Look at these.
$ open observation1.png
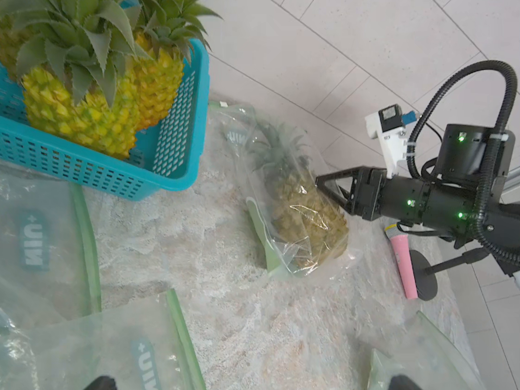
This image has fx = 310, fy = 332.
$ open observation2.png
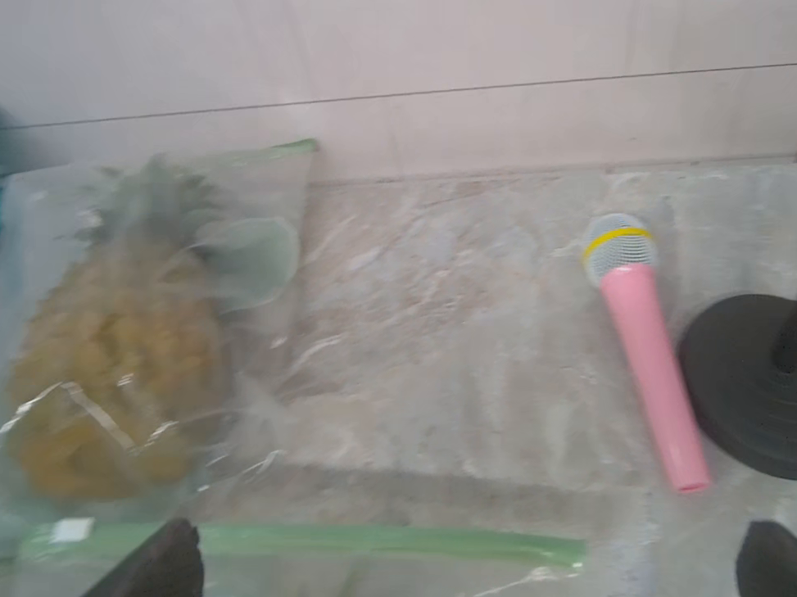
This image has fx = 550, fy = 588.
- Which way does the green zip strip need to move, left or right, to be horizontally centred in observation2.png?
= left
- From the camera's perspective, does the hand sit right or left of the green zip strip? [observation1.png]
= right
